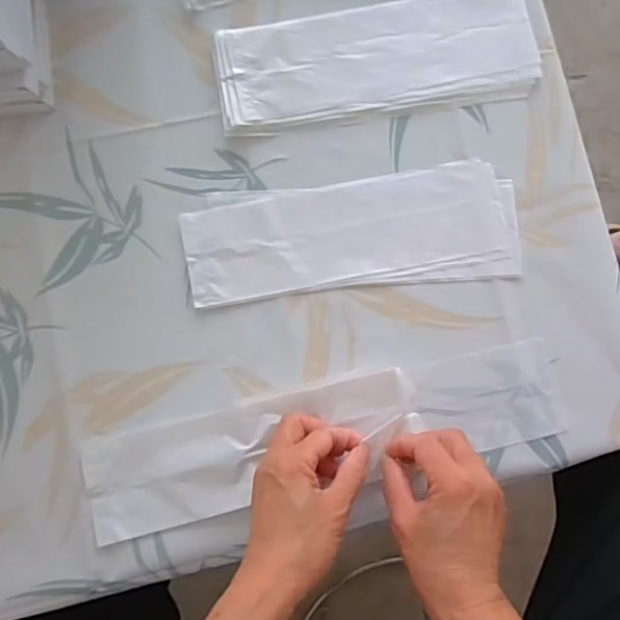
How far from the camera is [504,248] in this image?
1.487ft

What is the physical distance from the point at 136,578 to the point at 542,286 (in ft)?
1.235

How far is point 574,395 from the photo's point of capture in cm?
43.7

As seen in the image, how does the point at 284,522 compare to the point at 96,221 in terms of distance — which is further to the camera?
the point at 96,221

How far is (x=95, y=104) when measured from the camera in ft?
1.664

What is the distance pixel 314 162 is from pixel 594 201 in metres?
0.230

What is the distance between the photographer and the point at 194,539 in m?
0.467

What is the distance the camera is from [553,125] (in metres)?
0.459

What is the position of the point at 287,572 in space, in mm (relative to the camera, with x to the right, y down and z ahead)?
(-9, 153, 356)

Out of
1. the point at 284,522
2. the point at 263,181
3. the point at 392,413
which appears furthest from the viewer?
the point at 263,181

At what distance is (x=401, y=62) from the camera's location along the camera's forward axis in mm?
476

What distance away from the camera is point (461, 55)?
467mm

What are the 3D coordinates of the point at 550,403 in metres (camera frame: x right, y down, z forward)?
(0.190, 0.072, 0.439)

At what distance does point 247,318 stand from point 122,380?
104 mm

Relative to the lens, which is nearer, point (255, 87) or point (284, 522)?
point (284, 522)

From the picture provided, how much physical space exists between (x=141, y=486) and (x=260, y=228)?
0.212 m

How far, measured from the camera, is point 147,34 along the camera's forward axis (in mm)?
506

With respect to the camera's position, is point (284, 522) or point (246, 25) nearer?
point (284, 522)

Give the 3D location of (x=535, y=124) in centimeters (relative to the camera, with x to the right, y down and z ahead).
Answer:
(18.7, -15.3, 46.0)

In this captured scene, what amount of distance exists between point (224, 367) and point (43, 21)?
1.013ft

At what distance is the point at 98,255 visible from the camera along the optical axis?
49.5cm

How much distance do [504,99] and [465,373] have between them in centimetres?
22.7

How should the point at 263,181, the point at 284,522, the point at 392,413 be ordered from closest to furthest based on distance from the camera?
1. the point at 284,522
2. the point at 392,413
3. the point at 263,181
